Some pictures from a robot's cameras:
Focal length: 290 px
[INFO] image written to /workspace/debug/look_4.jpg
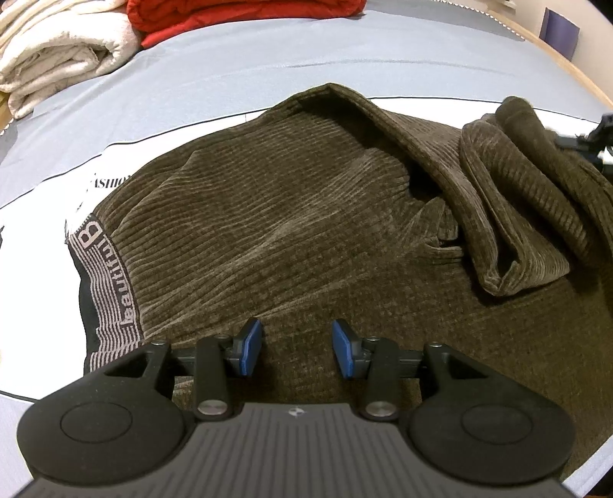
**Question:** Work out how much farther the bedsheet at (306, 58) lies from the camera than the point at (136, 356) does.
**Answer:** 0.318 meters

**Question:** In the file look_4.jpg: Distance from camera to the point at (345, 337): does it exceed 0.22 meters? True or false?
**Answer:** false

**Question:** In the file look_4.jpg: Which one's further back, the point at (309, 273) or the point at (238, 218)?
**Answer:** the point at (238, 218)

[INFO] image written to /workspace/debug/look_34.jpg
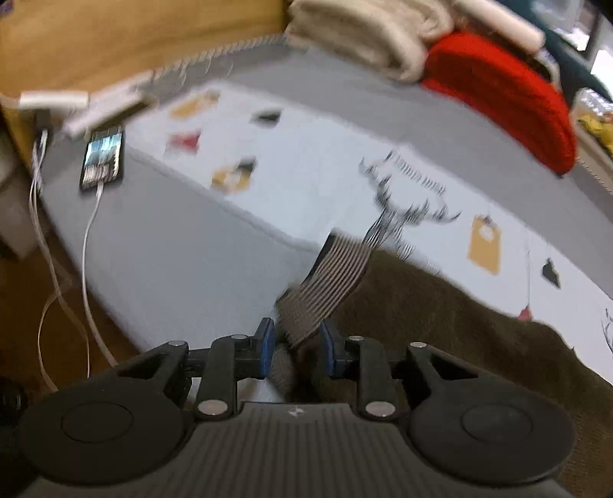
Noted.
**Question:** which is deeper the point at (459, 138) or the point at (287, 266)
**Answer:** the point at (459, 138)

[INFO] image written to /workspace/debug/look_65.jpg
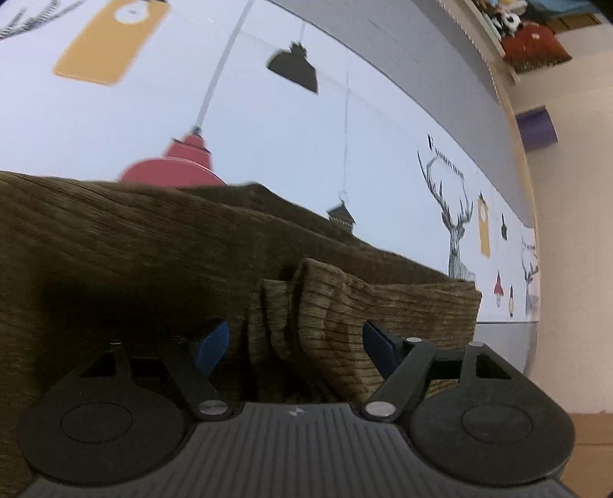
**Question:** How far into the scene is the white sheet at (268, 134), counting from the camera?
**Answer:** 0.224 meters

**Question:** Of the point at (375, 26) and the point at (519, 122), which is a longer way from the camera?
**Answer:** the point at (519, 122)

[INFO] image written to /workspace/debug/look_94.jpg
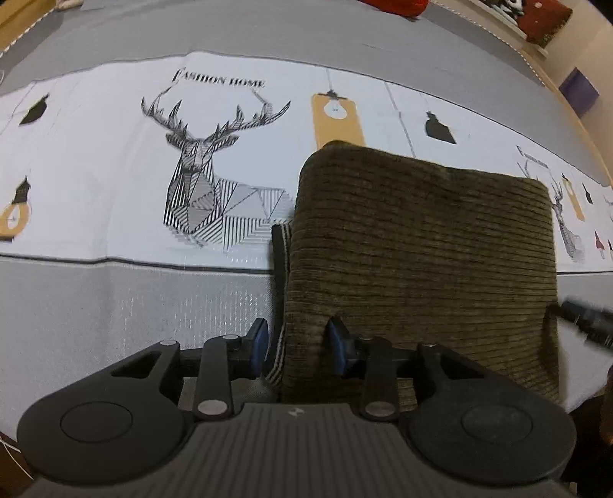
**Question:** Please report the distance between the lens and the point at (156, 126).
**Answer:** 0.259 meters

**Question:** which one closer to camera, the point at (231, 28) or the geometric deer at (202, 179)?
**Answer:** the geometric deer at (202, 179)

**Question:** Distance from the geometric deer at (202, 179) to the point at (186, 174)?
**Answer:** 0.018 meters

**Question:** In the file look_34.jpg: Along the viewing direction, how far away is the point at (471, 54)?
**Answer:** 0.528 meters

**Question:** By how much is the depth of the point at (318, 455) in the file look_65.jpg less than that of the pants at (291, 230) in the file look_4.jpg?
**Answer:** 0.160 meters

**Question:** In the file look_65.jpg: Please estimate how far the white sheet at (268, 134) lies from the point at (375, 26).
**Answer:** 0.363 meters

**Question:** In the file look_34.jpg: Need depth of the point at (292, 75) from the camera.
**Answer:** 0.634 meters

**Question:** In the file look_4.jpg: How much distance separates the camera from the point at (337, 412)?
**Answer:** 0.061 meters

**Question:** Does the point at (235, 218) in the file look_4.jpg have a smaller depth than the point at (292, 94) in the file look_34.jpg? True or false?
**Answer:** true

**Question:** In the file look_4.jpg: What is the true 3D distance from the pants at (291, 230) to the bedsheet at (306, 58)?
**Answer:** 0.379 meters

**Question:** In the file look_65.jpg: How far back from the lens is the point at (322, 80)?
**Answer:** 0.267 meters

